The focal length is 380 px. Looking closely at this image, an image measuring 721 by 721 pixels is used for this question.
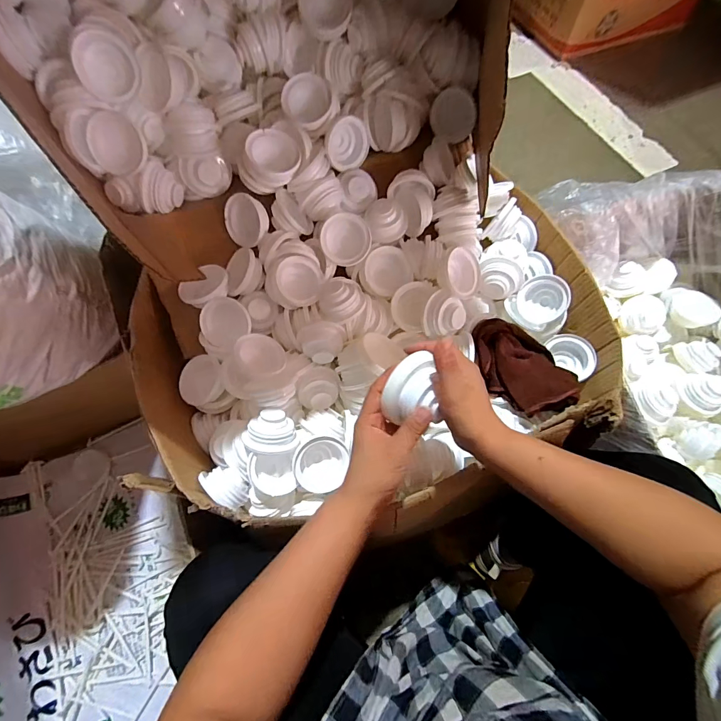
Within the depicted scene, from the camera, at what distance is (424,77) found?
586 millimetres

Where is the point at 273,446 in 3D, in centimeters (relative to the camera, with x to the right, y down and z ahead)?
(-11.4, 11.4, 48.9)

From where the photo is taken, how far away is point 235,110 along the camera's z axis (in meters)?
0.573

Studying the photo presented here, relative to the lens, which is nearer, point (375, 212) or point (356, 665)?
point (356, 665)

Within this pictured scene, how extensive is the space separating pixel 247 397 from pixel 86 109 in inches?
16.50

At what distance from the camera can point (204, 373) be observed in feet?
1.831

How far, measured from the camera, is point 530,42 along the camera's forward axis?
1.448 meters

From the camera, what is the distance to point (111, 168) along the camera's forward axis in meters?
0.528

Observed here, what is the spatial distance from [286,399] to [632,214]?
69.5 cm

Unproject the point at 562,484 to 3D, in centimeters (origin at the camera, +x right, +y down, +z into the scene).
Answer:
(17.3, 10.8, 32.0)

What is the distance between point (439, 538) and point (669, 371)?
536mm

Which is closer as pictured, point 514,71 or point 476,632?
point 476,632

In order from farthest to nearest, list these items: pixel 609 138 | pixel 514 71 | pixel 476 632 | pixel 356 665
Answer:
pixel 514 71 → pixel 609 138 → pixel 476 632 → pixel 356 665

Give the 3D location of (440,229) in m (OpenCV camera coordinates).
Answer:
(0.128, -0.207, 0.617)

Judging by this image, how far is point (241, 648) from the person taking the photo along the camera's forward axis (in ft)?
0.934

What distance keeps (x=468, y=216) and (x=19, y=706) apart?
40.95 inches

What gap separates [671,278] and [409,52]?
0.644 m

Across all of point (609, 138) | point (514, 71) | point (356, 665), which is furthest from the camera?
point (514, 71)

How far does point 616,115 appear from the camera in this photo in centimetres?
131.1

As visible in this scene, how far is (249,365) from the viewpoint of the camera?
523mm

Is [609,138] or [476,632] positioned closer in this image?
[476,632]

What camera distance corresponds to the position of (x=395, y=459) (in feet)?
1.142

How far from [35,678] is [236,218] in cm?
83.2
